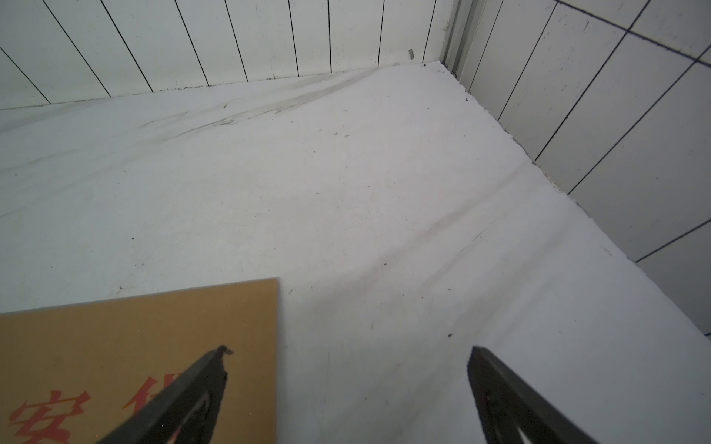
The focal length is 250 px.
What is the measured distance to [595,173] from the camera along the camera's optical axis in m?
0.225

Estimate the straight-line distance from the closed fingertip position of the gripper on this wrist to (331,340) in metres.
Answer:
0.060

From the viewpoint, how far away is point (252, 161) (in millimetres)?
251

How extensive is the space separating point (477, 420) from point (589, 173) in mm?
232

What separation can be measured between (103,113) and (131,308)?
28.1 centimetres

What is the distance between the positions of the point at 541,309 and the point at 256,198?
0.230 m

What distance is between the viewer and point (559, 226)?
0.700ft

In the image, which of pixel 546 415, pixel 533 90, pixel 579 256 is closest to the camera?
pixel 546 415

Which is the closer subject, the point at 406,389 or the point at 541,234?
the point at 406,389

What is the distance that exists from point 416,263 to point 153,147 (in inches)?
11.40

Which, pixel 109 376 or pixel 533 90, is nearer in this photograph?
pixel 109 376

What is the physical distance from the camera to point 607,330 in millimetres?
158

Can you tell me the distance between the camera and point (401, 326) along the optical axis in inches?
6.20

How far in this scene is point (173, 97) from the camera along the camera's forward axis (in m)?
0.337

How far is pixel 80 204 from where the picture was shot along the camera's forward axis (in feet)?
0.705

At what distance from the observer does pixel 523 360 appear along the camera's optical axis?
14.7cm

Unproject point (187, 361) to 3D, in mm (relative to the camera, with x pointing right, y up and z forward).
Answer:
(-92, -75, 144)

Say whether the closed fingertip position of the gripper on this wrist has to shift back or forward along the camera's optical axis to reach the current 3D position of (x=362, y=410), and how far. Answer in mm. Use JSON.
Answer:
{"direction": "forward", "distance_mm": 37}

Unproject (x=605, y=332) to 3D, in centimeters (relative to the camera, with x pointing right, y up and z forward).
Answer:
(16.5, -6.6, 15.8)

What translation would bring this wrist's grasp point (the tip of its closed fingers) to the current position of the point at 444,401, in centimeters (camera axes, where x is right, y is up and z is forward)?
(5.3, -4.0, 4.0)

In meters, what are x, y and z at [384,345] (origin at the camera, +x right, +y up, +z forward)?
(0.023, -0.070, 0.151)

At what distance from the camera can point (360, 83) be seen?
14.39 inches

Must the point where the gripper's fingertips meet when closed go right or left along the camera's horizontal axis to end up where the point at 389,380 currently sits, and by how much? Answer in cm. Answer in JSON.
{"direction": "right", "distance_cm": 2.4}

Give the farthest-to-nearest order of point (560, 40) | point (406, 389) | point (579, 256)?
point (560, 40)
point (579, 256)
point (406, 389)

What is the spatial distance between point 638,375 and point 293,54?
17.25 inches

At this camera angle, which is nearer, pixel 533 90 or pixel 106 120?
pixel 533 90

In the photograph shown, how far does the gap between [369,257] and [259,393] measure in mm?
103
